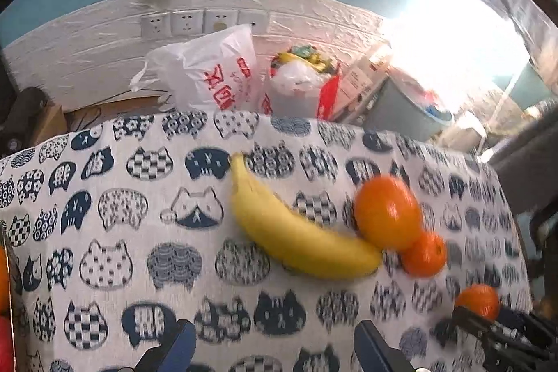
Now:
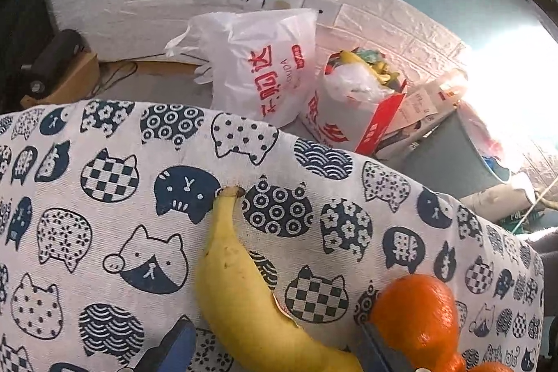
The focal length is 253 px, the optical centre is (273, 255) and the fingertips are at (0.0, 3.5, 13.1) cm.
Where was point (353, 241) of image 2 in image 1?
[326, 171]
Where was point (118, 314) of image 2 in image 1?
[179, 248]
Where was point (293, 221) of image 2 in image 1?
[283, 166]
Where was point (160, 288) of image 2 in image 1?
[206, 224]
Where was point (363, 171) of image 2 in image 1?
[318, 126]
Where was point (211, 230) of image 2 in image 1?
[234, 178]
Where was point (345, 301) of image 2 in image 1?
[333, 210]
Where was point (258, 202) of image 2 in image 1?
[256, 159]
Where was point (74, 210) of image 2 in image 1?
[128, 188]
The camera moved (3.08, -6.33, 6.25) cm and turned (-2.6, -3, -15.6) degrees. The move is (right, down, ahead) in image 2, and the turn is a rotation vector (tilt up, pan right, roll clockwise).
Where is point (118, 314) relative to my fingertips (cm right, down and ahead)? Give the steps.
Match in image 1: (179, 248)
Lens distortion: too large to triangulate
Estimated depth ≈ 11.9 cm
Right of the camera ≈ -8.6 cm
Down from the camera ≈ 3.3 cm
Offset = (right, down, depth) − fingertips = (-8.6, 3.3, 11.9) − (0.0, 3.5, 13.1) = (-8.6, -0.2, -1.2) cm
Is that point where the fingertips would close? no
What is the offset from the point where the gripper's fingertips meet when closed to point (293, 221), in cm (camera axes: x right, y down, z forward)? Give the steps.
Match in image 1: (283, 166)
Lens distortion: too large to triangulate
Estimated depth ≈ 15.1 cm
Right of the camera = (x − centre x) × depth / focal length = (293 − 273) × 15.1 / 253 = 1.2 cm
Down from the camera = (y − centre y) × depth / focal length = (221 − 255) × 15.1 / 253 = -2.0 cm
Offset = (right, down, depth) − fingertips = (1.2, -2.0, 15.1) − (0.0, 3.5, 13.1) = (1.2, -5.5, 2.0) cm
Is that point where the fingertips would close? no
